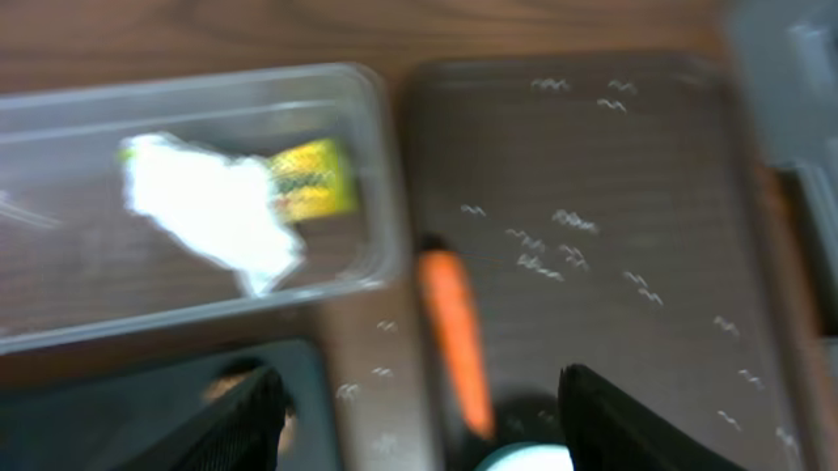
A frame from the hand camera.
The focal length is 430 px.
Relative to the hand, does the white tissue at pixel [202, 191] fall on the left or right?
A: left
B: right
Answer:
A
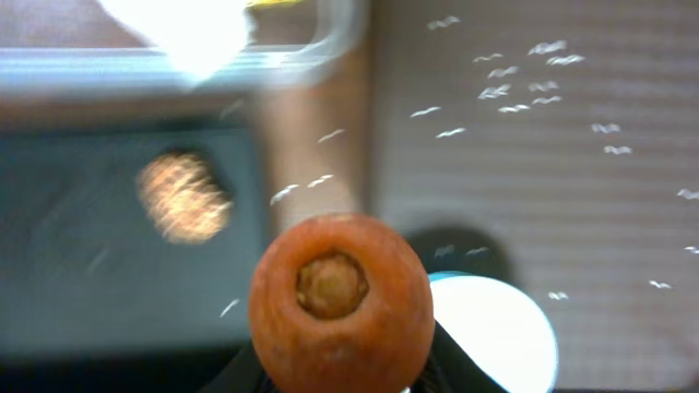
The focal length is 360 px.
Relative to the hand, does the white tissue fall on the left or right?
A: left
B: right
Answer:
A
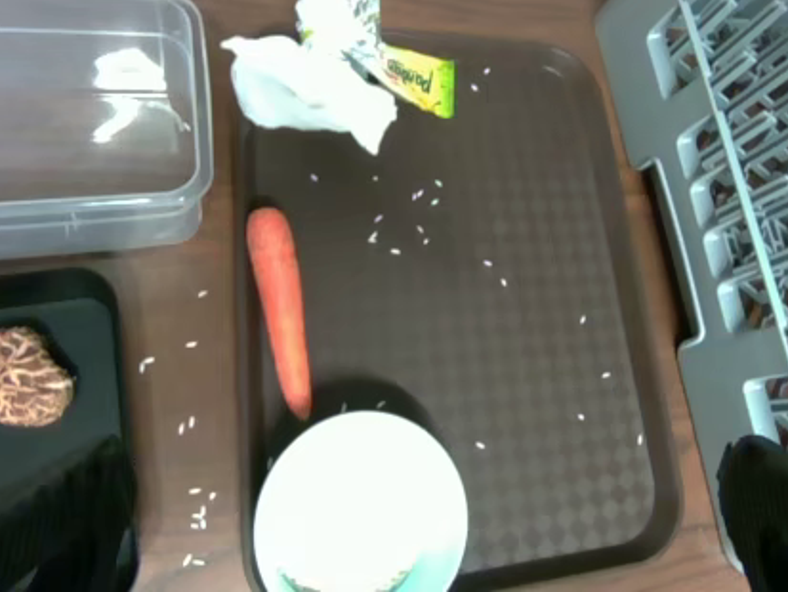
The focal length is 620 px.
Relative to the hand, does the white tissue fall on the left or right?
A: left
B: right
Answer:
A
